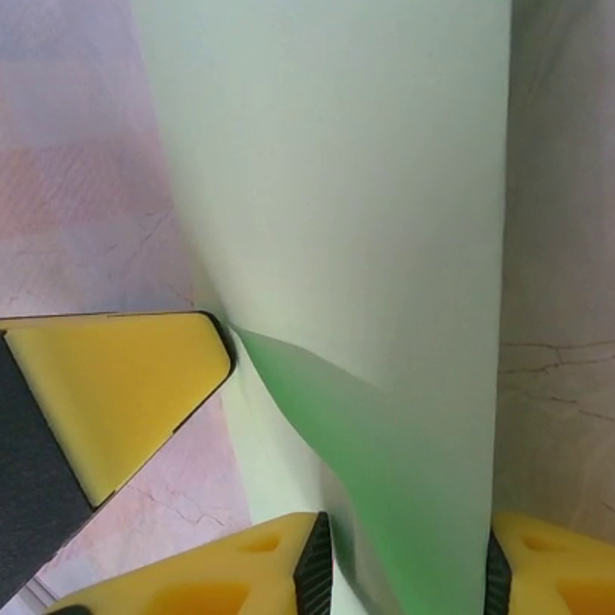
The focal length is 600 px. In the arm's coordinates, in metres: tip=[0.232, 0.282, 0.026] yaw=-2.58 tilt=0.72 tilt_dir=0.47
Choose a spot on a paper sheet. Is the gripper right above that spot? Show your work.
Paper sheet: pixel (329, 87)
Spot straight below the gripper: (428, 517)
Gap right in the picture ≈ -0.025 m
Gap up in the picture ≈ 0.065 m
Picture right, in the arm's axes = (cos(yaw), sin(yaw)) = (cos(-2.58), sin(-2.58)) = (-0.846, -0.533)
Picture up, in the arm's axes = (-sin(yaw), cos(yaw)) = (0.533, -0.846)
Move = gap right × picture right + gap up × picture up = -0.025 × (-0.846, -0.533) + 0.065 × (0.533, -0.846) = (0.056, -0.042) m
Goal = tip + move = (0.232, 0.282) + (0.056, -0.042) = (0.288, 0.240) m
Length of the move = √(0.056² + (-0.042)²) = 0.070 m
Lined up (within 0.02 m)? 0.070 ≥ 0.02, so no
